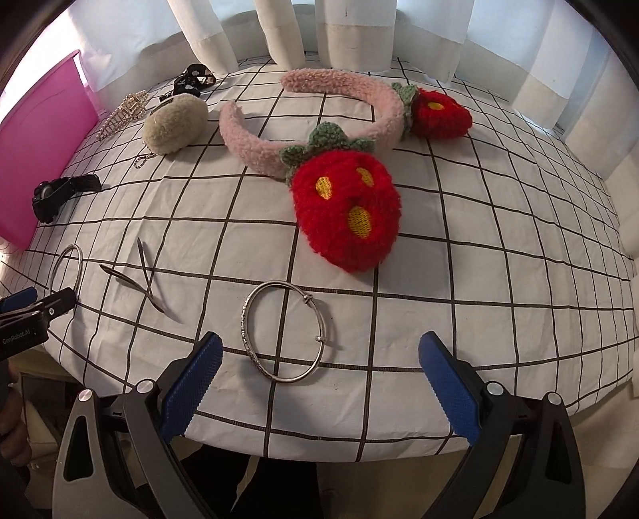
Estimate how far from the lens the spot at pixel (364, 142) is. Give it in centimetres. Leave out the unit.
12.6
Say which is more distant from the camera: the spot at pixel (158, 435) or the spot at pixel (218, 232).
spot at pixel (218, 232)
Which object lies further away from the lens, the spot at pixel (369, 212) or the spot at pixel (423, 223)?
spot at pixel (423, 223)
Give an estimate of the distance between the spot at pixel (423, 223) and the spot at pixel (269, 193). Give it in centimetres. Leave out the unit.
10.2
The spot at pixel (395, 231) or the spot at pixel (269, 193), which one's closer?
spot at pixel (395, 231)
What distance is there between the spot at pixel (369, 212) and the spot at pixel (158, 435) in centimetres? Leave out the unit.
11.9
Straight-line distance, the spot at pixel (218, 232) to the spot at pixel (395, 231) in centimetres? Leave out the unit.
10.7
